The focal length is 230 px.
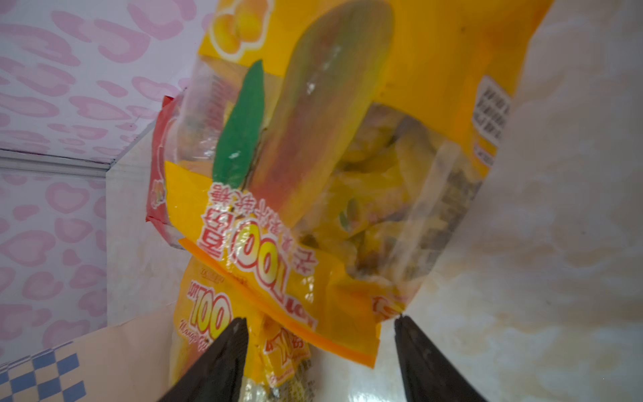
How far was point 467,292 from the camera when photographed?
4.59 inches

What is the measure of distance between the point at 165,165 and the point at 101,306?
70.8 centimetres

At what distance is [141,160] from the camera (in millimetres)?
399

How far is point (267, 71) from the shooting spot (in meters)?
0.09

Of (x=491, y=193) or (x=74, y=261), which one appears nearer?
(x=491, y=193)

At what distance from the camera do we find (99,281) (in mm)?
575

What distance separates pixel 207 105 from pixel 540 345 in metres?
0.18

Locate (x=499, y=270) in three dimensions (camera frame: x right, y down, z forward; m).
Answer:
(0.088, 0.031, 0.109)

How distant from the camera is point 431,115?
67 mm

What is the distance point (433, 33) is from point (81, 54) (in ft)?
1.32

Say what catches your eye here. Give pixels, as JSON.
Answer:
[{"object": "mango packet", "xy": [348, 174]}]

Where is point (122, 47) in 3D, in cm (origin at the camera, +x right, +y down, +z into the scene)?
(-23.7, -17.4, 27.0)

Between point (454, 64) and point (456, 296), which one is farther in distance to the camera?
point (456, 296)

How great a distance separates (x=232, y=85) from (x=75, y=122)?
1.654ft

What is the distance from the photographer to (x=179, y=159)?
0.11 m

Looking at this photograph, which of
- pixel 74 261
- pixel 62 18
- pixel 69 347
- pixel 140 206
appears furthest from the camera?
pixel 74 261

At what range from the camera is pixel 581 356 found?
0.304 ft

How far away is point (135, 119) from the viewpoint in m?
0.41
